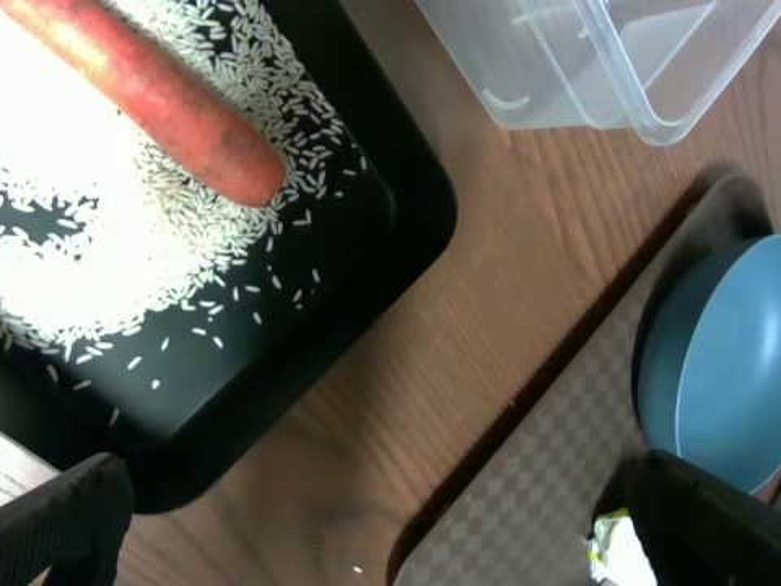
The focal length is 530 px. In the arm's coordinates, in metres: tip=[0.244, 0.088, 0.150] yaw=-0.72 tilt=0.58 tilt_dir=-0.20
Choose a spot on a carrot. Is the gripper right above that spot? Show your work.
Carrot: pixel (150, 106)
Going straight down, the gripper lands at: (201, 313)
Gap right in the picture: about -0.019 m
Gap up in the picture: about 0.081 m
Picture right, in the arm's axes = (cos(yaw), sin(yaw)) = (cos(-0.72), sin(-0.72)) = (0.752, -0.659)
Picture up, in the arm's axes = (-sin(yaw), cos(yaw)) = (0.659, 0.752)
Move = gap right * picture right + gap up * picture up = -0.019 * (0.752, -0.659) + 0.081 * (0.659, 0.752) = (0.039, 0.073) m
New position = tip + move = (0.244, 0.088) + (0.039, 0.073) = (0.283, 0.161) m
Distance to move = sqrt(0.039^2 + 0.073^2) = 0.083 m
Lined up (within 0.02 m)? 0.083 >= 0.02, so no
